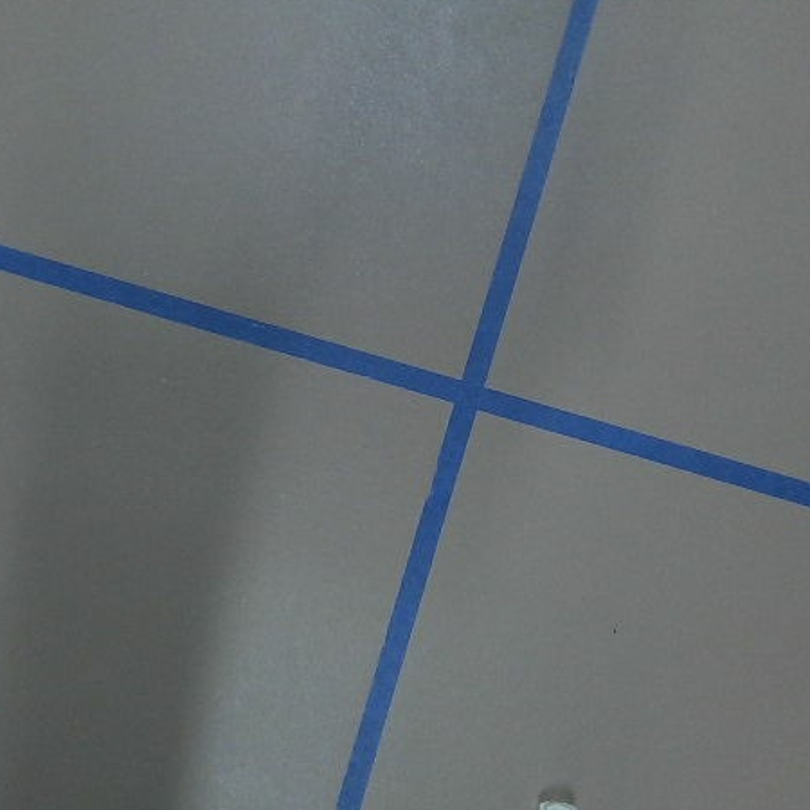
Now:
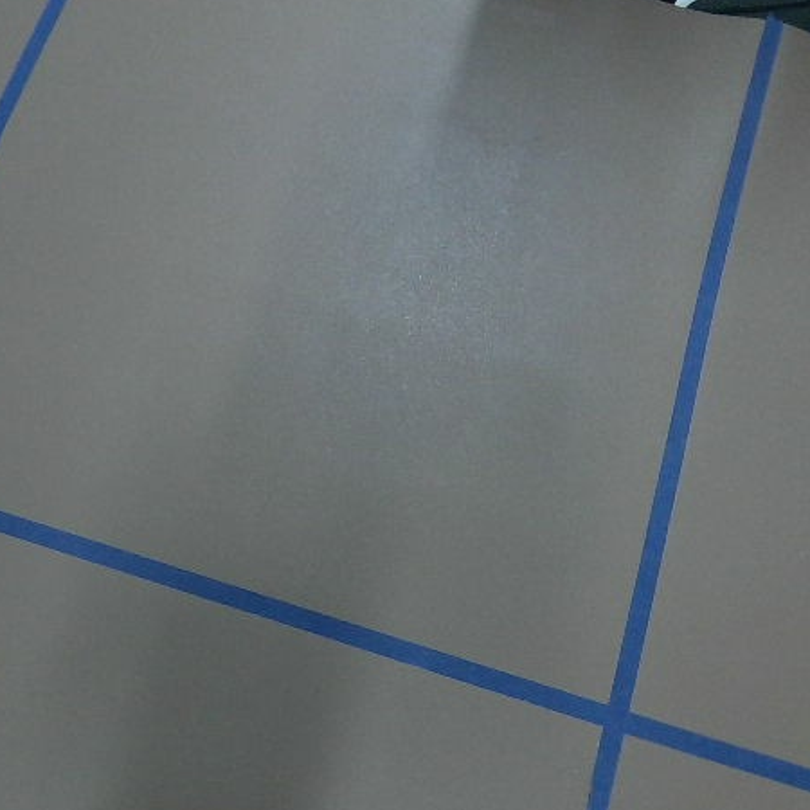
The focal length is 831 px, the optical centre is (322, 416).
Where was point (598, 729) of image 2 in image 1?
[449, 406]
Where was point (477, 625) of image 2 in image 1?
[319, 295]
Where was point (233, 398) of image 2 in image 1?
[28, 30]
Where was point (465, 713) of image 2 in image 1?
[303, 390]
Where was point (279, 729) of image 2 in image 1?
[96, 410]
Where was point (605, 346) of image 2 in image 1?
out of view
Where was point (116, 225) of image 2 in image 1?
out of view
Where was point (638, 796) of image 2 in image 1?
[489, 473]
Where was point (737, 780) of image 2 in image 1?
[598, 456]
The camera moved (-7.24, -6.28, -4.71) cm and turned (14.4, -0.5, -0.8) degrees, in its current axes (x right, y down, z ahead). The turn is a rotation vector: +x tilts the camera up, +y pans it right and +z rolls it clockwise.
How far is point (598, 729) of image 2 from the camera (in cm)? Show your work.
In image 1: (449, 406)
Lens distortion: small
With the camera's turn undone = (449, 406) rotated by (-14.4, 0.5, 0.8) degrees = (459, 621)
Shift in x = 459 - 598 = -139 px
Pixels from centre = 459 - 322 = 137 px
Depth = (focal length * move right - pixels from centre * move ahead) / shift = (831 * (-7.24) - 137 * (-4.71)) / (-139) = (-6016.44 - (-645.27)) / (-139) = -5371.17 / (-139) = 38.6 cm
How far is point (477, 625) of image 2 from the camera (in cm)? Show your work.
In image 1: (319, 295)
Lens distortion: small
With the camera's turn undone = (319, 295) rotated by (-14.4, 0.5, 0.8) degrees = (327, 505)
Shift in x = 327 - 477 = -150 px
Pixels from centre = 327 - 322 = 5 px
Depth = (focal length * move right - pixels from centre * move ahead) / shift = (831 * (-7.24) - 5 * (-4.71)) / (-150) = (-6016.44 - (-23.55)) / (-150) = -5992.89 / (-150) = 40.0 cm
